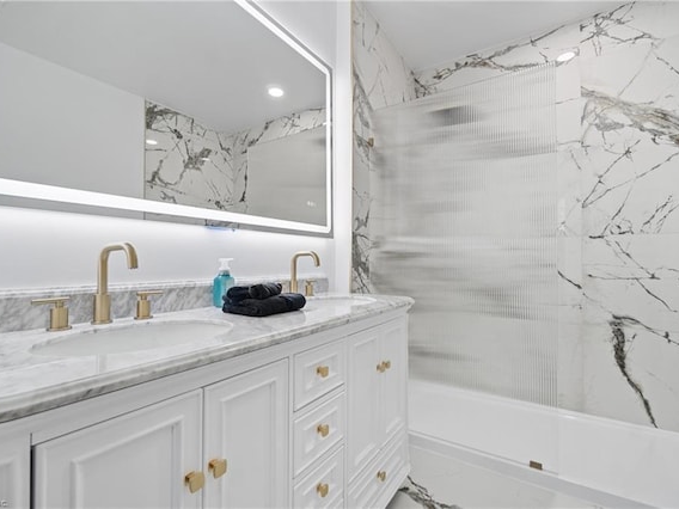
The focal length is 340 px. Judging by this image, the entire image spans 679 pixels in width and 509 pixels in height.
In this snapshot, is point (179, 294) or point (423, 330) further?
point (423, 330)

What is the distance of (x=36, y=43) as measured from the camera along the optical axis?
90cm

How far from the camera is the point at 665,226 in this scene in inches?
75.3

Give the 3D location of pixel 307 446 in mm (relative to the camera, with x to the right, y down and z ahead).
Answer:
(-85, 526, 947)

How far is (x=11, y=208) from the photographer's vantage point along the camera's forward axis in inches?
33.2

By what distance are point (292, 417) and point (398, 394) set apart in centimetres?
72

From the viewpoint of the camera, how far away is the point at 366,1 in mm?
2165

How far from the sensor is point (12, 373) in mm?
507

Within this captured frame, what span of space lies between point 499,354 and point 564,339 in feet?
2.04

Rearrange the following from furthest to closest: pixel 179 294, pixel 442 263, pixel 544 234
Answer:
pixel 442 263 > pixel 544 234 > pixel 179 294

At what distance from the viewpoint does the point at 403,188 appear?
2.20 metres

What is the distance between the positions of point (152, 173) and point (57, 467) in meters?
0.88

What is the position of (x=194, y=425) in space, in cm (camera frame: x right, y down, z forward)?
(-27, 32, 65)

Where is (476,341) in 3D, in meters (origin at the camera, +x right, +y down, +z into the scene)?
(0.79, 0.50, 1.95)

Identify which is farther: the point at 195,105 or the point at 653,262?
the point at 653,262

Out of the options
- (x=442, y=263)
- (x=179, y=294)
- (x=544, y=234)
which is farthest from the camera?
(x=442, y=263)

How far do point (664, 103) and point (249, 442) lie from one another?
2708mm

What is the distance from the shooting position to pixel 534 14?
218cm

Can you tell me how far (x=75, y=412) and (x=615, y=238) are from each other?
8.46 ft

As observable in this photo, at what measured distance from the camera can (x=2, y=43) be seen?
843mm

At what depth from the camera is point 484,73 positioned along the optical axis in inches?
101

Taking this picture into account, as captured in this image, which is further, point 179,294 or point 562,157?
point 562,157

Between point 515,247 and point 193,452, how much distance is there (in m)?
1.71
